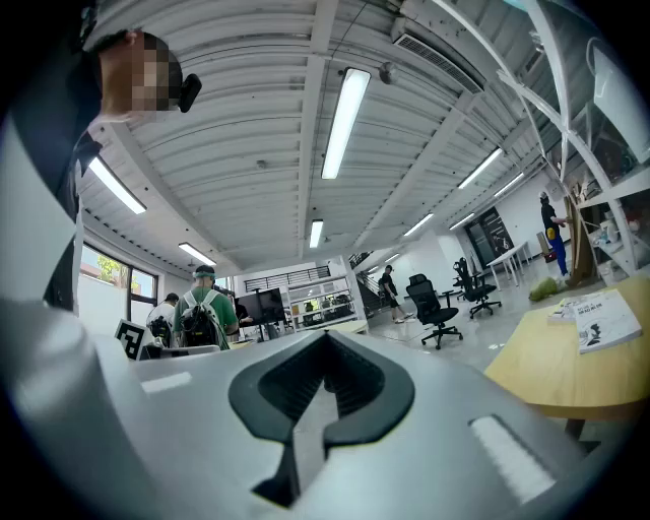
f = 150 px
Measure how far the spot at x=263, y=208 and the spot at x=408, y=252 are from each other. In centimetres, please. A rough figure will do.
About 486 centimetres apart.
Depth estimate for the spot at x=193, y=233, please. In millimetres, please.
2231 millimetres from the camera.
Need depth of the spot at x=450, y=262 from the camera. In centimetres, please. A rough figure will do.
That's 410 centimetres.
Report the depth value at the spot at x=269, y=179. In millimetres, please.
Roughly 1938 millimetres from the viewpoint.
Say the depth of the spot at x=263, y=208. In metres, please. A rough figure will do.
It's 2.46 metres away.
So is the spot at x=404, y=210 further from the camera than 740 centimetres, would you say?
No.
